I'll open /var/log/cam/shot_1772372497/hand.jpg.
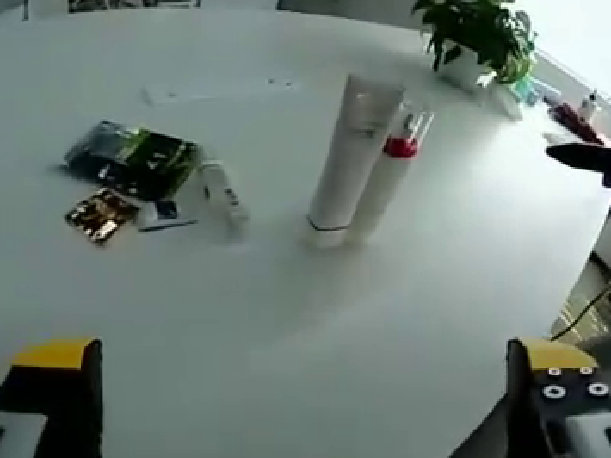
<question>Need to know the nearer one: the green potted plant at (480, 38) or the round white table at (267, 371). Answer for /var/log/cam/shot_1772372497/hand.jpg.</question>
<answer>the round white table</answer>
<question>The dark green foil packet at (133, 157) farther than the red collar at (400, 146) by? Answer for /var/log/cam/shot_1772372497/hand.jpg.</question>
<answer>around 0.085 m</answer>
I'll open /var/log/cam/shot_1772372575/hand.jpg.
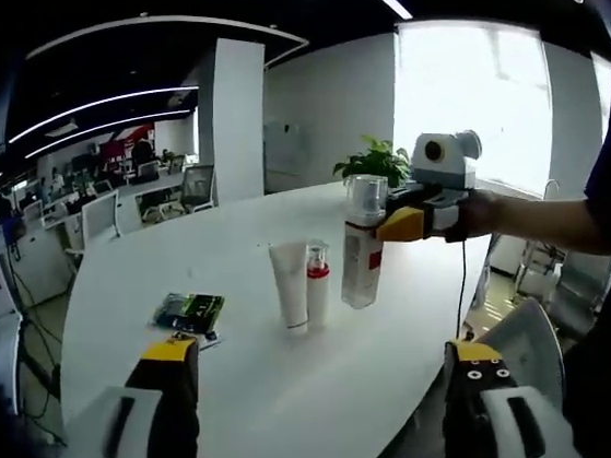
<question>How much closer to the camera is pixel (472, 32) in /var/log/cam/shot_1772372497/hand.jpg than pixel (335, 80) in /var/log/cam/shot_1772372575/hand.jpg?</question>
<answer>1.814 m</answer>
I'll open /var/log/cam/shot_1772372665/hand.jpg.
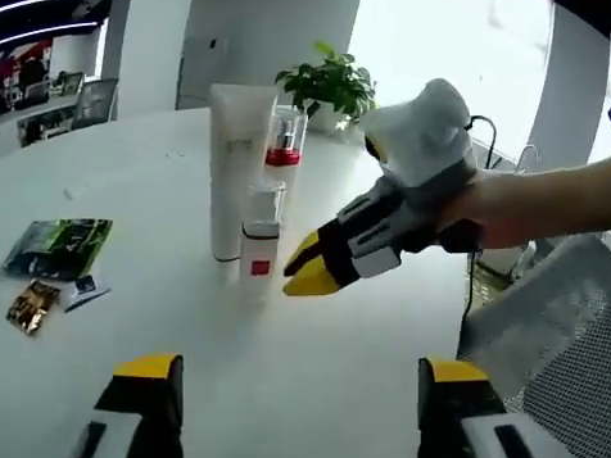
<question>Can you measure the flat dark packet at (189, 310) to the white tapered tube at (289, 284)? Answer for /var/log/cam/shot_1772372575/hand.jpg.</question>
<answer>around 0.271 m</answer>
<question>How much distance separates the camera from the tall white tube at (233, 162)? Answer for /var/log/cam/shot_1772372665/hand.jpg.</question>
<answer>around 0.200 m</answer>
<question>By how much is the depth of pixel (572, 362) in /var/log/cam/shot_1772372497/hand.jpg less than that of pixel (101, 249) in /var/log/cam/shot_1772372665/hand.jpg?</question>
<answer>0.171 m</answer>
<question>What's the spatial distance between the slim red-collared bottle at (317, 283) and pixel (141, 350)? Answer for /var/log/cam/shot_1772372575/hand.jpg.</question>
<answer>around 0.377 m</answer>
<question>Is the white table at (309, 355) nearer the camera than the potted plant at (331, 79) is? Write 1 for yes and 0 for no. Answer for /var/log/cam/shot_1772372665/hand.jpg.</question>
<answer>1</answer>
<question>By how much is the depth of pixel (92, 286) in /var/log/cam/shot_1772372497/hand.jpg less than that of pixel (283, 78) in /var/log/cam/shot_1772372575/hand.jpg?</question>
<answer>2.998 m</answer>
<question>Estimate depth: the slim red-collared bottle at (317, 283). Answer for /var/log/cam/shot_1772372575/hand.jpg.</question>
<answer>around 0.365 m</answer>
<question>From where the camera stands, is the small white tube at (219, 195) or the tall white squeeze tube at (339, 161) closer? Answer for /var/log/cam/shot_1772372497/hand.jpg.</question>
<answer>the tall white squeeze tube</answer>
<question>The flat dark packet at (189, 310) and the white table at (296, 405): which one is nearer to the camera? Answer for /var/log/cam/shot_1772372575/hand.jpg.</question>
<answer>the white table</answer>
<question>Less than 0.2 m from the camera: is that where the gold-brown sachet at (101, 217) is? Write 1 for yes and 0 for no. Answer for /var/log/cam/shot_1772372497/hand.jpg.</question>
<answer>0</answer>
